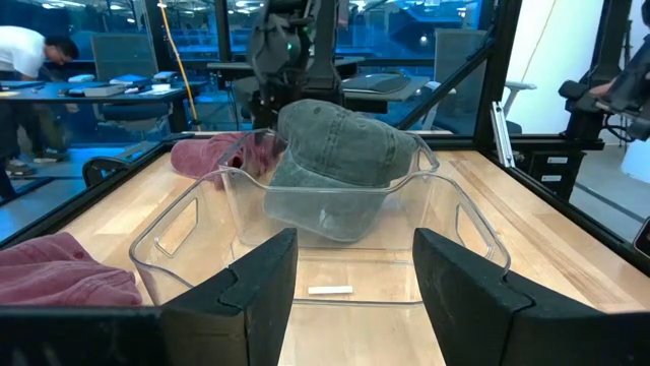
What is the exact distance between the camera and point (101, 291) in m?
0.280

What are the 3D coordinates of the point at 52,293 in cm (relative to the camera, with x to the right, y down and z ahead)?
(-22.6, 8.7, 26.6)

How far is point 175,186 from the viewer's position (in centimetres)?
57.2

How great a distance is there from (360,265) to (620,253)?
0.321 m

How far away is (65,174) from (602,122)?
11.847 feet

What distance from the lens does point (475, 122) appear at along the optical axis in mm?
753

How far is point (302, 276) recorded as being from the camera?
0.359m

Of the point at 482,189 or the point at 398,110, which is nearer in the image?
the point at 482,189

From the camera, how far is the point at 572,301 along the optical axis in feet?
0.201

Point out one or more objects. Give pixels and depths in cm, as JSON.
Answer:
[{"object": "small white slip", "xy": [329, 291], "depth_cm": 33.7}]

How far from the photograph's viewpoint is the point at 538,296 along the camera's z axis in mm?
63

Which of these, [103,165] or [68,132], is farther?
[68,132]

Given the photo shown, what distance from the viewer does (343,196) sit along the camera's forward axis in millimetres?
358

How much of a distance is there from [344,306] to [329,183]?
0.465 ft

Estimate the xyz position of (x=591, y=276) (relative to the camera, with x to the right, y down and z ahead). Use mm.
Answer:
(292, 99, 361)

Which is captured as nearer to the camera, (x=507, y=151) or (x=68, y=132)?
(x=507, y=151)

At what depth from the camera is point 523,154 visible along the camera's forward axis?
0.765 meters

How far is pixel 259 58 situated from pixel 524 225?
0.444 metres
